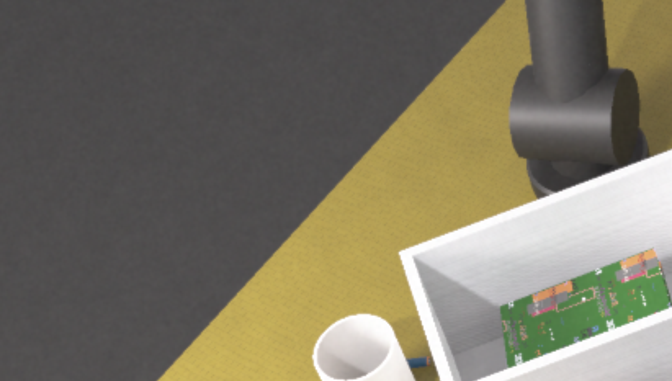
The z-distance from the camera to pixel 649,347 is 4.4 ft.
The camera sees pixel 478,360 at a depth of 5.1 ft.
The z-distance from the camera to the book at 584,308 is 4.8 ft.
From where the picture was taken, pixel 589,278 is about 4.9 ft away.
The z-distance from the camera to pixel 667,221 is 5.0 ft.
The camera is separated from pixel 339,334 by 5.0 ft.
Relative to the camera, pixel 434,177 is deeper than pixel 548,376 by 1.5 ft.
The straight-line distance between the book at 584,308 and pixel 649,347 is 0.4 ft.
